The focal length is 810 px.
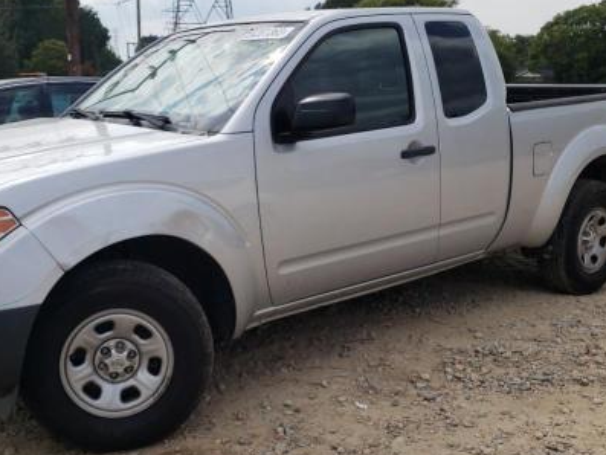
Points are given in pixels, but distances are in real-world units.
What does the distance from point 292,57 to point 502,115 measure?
1.52 m

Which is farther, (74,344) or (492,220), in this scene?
(492,220)

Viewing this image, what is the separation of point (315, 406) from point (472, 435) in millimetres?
723

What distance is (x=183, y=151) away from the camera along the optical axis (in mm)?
3447

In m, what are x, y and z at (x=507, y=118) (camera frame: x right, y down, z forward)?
(1.19, -0.64, 4.85)

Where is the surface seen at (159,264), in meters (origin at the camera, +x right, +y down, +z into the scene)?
(-0.64, 0.17, 3.56)

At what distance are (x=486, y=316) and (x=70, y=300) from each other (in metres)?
2.90

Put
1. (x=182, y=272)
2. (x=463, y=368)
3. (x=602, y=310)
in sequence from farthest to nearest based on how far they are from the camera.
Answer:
1. (x=602, y=310)
2. (x=463, y=368)
3. (x=182, y=272)

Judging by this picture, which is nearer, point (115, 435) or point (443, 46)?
point (115, 435)

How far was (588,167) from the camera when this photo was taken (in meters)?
5.75

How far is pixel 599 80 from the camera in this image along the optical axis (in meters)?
66.4

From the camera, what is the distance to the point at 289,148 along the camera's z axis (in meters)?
3.77

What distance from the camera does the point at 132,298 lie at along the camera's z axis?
3.18 meters

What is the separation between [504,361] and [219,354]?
5.01ft

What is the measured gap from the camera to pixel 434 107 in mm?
4451

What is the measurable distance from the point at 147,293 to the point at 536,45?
73139mm

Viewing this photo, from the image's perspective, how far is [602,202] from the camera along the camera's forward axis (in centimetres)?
557

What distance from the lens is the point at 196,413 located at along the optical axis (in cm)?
373

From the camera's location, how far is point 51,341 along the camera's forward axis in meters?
3.05

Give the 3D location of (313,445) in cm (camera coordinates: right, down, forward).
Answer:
(4, 93, 348)

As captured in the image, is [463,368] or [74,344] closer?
[74,344]

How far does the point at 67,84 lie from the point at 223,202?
4969mm

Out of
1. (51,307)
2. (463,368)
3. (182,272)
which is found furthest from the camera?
(463,368)
